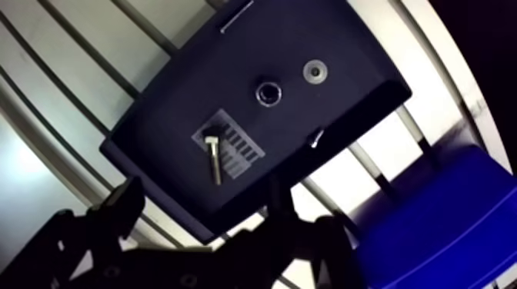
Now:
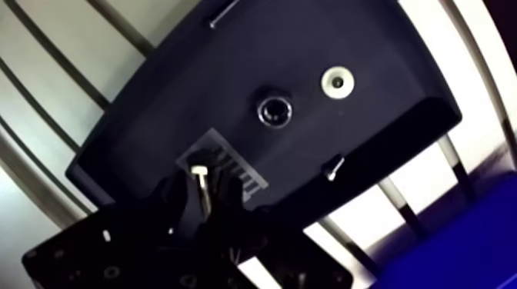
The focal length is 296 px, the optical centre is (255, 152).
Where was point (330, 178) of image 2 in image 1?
[313, 146]
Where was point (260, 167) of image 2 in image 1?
[258, 139]
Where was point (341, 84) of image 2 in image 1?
[317, 73]
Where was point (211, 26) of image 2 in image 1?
[222, 31]
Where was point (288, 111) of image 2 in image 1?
[279, 93]
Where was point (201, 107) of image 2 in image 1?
[212, 92]
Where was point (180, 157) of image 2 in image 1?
[195, 134]
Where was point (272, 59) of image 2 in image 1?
[266, 56]
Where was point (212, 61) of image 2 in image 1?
[221, 57]
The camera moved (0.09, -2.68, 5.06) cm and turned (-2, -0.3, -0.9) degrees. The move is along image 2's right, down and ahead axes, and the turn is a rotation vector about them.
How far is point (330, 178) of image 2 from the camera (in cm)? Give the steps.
In image 1: (313, 146)
Lens distortion: small
Corrected for the turn = (313, 146) rotated by (2, 0.3, 0.9) degrees = (315, 137)
Parallax in y = 137 − 178 = -41 px
Pixels from centre = 137 − 152 = -15 px
Depth = (focal length × move down − pixels from centre × move ahead) / parallax = (296 × (-2.68) − (-15) × 5.06) / (-41) = (-793.28 − (-75.9)) / (-41) = -717.38 / (-41) = 17.5 cm
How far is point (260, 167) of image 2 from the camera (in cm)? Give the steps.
In image 1: (258, 139)
Lens distortion: small
Corrected for the turn = (258, 139) rotated by (2, 0.3, 0.9) degrees = (260, 129)
Parallax in y = 129 − 167 = -38 px
Pixels from centre = 129 − 152 = -23 px
Depth = (focal length × move down − pixels from centre × move ahead) / parallax = (296 × (-2.68) − (-23) × 5.06) / (-38) = (-793.28 − (-116.38)) / (-38) = -676.9 / (-38) = 17.8 cm
